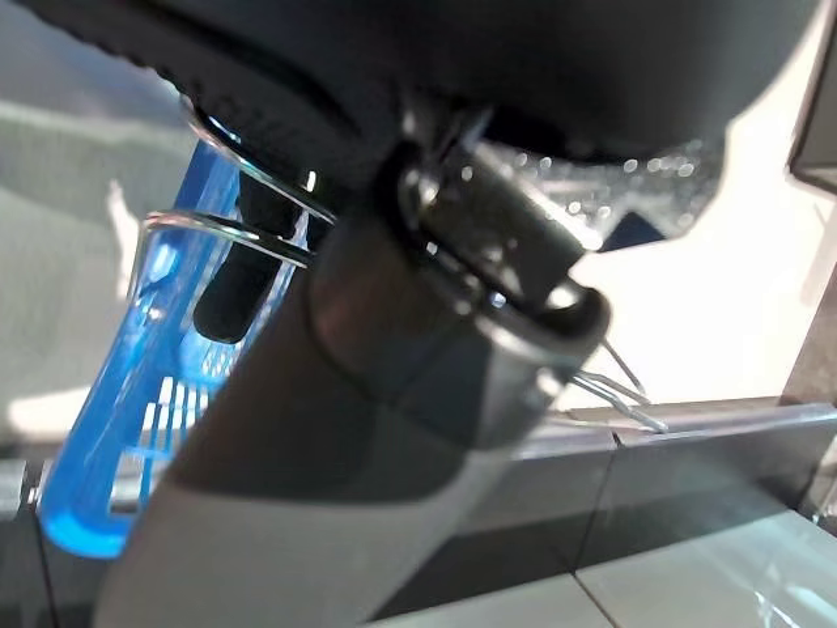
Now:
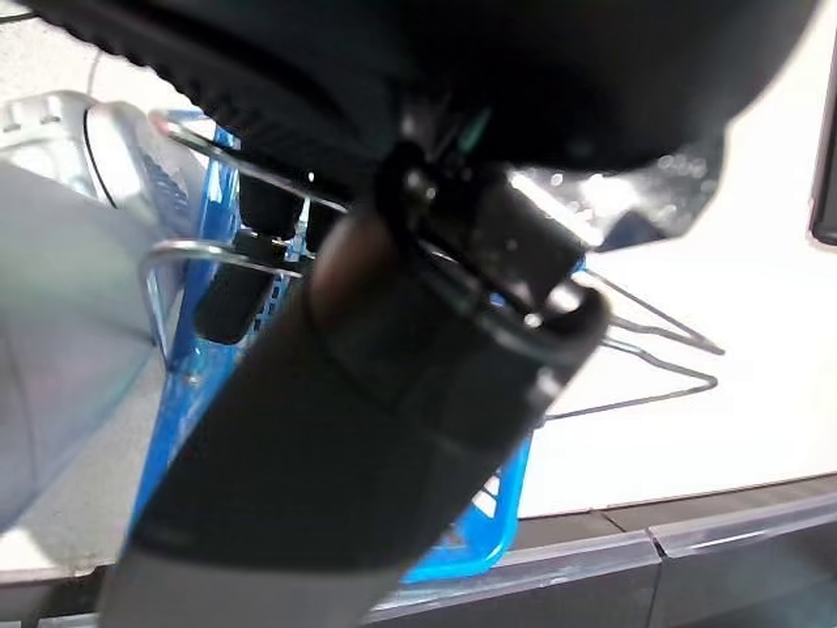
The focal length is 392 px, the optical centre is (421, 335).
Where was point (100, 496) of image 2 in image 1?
[86, 361]
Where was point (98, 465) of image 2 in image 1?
[84, 329]
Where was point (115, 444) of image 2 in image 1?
[102, 308]
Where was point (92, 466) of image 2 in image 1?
[77, 329]
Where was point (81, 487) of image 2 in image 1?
[66, 351]
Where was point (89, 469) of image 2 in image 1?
[74, 332]
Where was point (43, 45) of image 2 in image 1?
out of view
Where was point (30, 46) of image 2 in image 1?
out of view
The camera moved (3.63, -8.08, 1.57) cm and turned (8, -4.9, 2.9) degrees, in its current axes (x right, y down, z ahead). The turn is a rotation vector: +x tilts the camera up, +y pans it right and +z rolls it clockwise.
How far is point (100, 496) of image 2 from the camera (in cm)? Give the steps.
Same point in image 1: (86, 361)
Lens distortion: small
With the camera's turn undone = (86, 361) rotated by (-8, 4.9, -2.9) degrees = (137, 429)
Shift in y = 429 - 496 = -67 px
Pixels from centre = 429 - 335 = 94 px
Depth = (focal length × move down - pixels from centre × move ahead) / shift = (392 × (-8.08) - 94 × 1.57) / (-67) = (-3167.36 - 147.58) / (-67) = -3314.94 / (-67) = 49.5 cm
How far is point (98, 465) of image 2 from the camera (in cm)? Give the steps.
Same point in image 1: (84, 329)
Lens distortion: small
With the camera's turn undone = (84, 329) rotated by (-8, 4.9, -2.9) degrees = (137, 398)
Shift in y = 398 - 465 = -67 px
Pixels from centre = 398 - 335 = 63 px
Depth = (focal length × move down - pixels from centre × move ahead) / shift = (392 × (-8.08) - 63 × 1.57) / (-67) = (-3167.36 - 98.91) / (-67) = -3266.27 / (-67) = 48.8 cm
